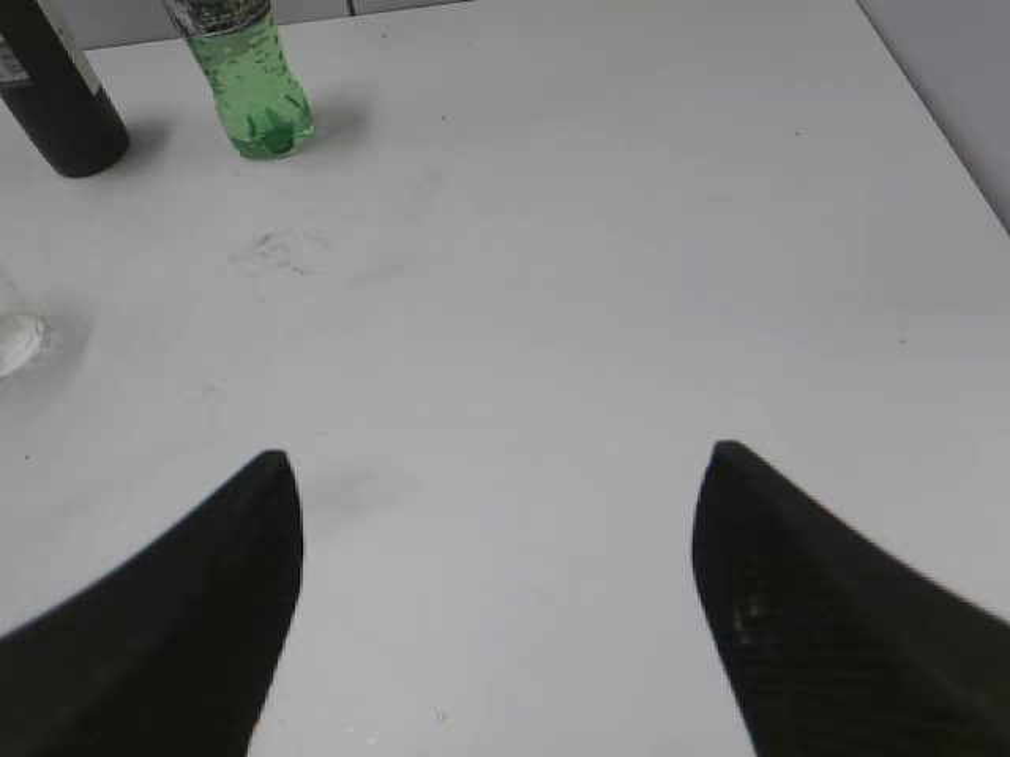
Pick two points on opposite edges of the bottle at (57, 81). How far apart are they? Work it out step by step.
Physical size: about 5.7 cm
Opposite edges: (10, 108), (89, 64)
Size in the image = sqrt((89 - 10)^2 + (108 - 64)^2) = 90 px
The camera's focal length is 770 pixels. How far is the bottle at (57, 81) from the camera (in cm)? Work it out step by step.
Depth = focal length * physical size / size in the image = 770 * 5.7 / 90 = 48.8 cm
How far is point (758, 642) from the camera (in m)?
0.10
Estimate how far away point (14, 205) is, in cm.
54.0
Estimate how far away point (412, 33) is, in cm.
62.3
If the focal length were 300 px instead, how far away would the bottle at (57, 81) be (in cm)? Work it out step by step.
Depth = focal length * physical size / size in the image = 300 * 5.7 / 90 = 19.0 cm
